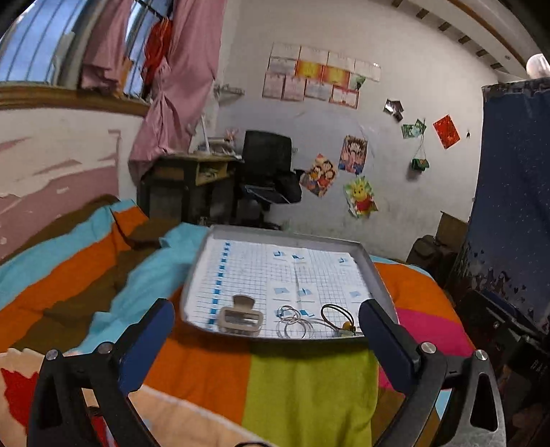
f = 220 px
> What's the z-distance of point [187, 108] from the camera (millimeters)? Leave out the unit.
1335
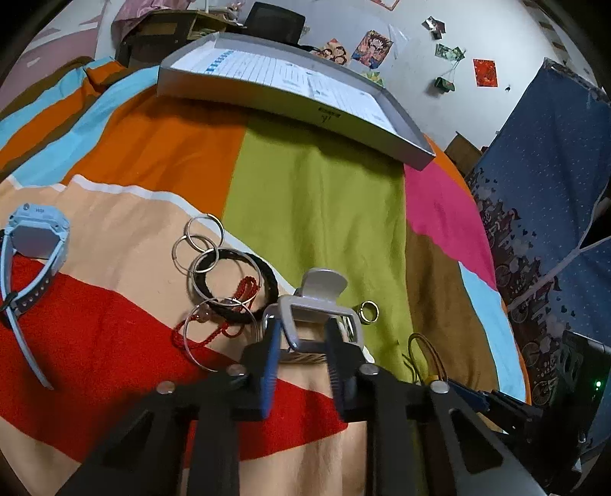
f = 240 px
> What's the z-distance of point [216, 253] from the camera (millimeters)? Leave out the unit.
143
